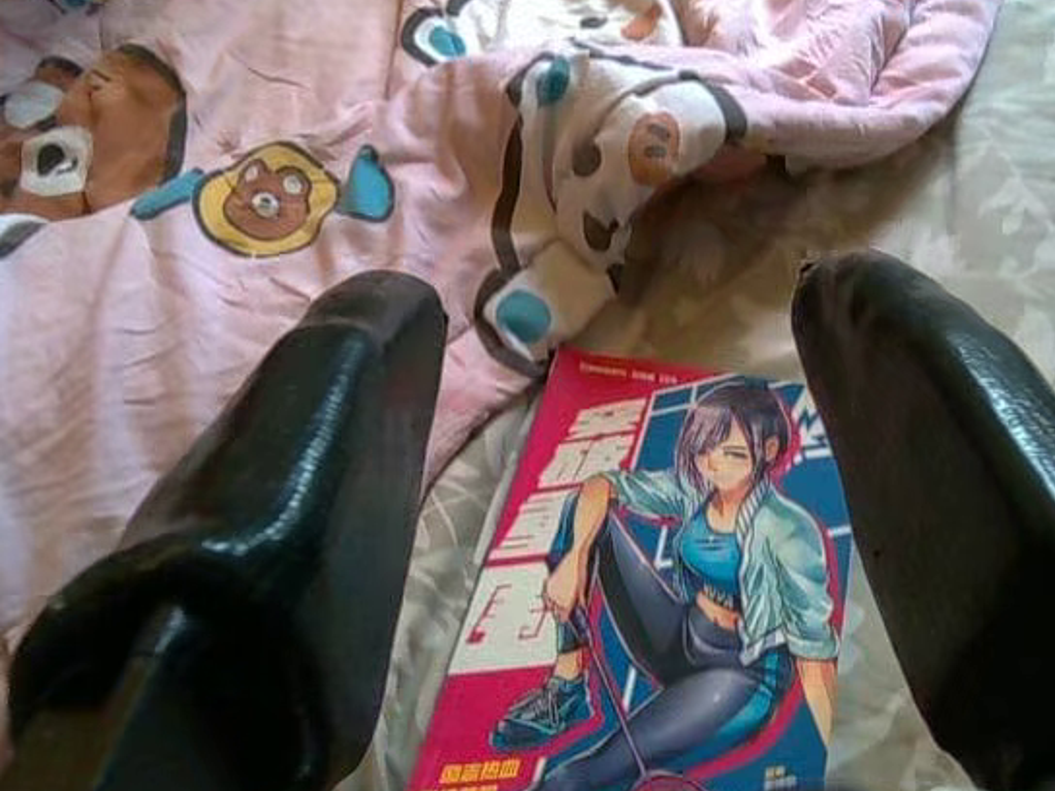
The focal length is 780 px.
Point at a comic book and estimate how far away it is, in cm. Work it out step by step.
Position in the image: (648, 644)
Opposite edges: (479, 574), (839, 628)
Size in pixels = √((839 − 479)² + (628 − 574)²) = 364 px
Real size ≈ 14.1 cm
Depth = focal length × real size ÷ size in pixels = 780 × 14.1 ÷ 364 = 30.2 cm
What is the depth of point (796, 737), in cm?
26.9
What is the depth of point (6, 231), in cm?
39.3
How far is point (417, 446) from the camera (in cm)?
9.0
